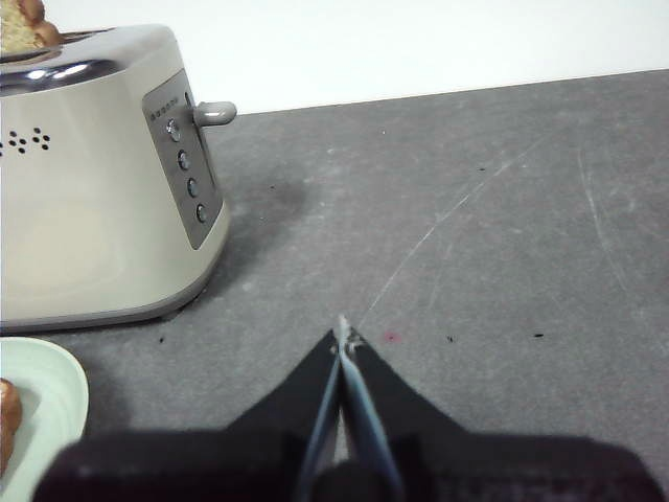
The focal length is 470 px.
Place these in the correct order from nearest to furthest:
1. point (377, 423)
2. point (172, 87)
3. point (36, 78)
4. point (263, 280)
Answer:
point (377, 423) → point (36, 78) → point (172, 87) → point (263, 280)

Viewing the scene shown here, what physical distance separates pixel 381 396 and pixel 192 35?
2.349 feet

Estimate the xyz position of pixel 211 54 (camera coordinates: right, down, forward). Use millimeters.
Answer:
(-193, -287, 697)

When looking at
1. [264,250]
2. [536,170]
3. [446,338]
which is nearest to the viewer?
[446,338]

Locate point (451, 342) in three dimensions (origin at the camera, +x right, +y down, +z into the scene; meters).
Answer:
(0.066, 0.057, 0.289)

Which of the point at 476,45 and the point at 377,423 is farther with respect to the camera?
the point at 476,45

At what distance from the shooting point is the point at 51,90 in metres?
0.245

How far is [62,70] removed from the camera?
9.72 inches

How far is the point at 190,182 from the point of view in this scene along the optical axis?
1.095ft

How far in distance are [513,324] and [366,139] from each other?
1.187ft

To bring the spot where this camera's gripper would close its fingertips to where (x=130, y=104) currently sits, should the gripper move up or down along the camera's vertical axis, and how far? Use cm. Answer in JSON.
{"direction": "up", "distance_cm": 11.0}

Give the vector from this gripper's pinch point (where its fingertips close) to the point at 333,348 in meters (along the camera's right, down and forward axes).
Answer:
(-0.002, -0.002, -0.020)

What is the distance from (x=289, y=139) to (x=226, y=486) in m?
0.608

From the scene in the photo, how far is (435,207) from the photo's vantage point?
1.407ft

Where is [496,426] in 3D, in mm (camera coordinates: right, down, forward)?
(77, 89, 238)

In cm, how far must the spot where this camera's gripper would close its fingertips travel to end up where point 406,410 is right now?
4.9

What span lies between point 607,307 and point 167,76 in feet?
1.040

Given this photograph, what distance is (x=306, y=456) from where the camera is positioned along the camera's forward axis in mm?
75

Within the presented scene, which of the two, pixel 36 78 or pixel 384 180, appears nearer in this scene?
pixel 36 78

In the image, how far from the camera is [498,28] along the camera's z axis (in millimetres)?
655

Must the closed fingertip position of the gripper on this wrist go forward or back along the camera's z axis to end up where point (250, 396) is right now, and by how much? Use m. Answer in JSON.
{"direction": "forward", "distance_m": 0.141}

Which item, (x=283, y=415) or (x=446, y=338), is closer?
(x=283, y=415)

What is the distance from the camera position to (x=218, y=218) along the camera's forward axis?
1.241ft

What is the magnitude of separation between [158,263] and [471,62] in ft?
1.822

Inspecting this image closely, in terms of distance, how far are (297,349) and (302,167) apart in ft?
0.966

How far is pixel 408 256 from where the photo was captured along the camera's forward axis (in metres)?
0.370

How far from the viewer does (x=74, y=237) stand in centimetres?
29.0
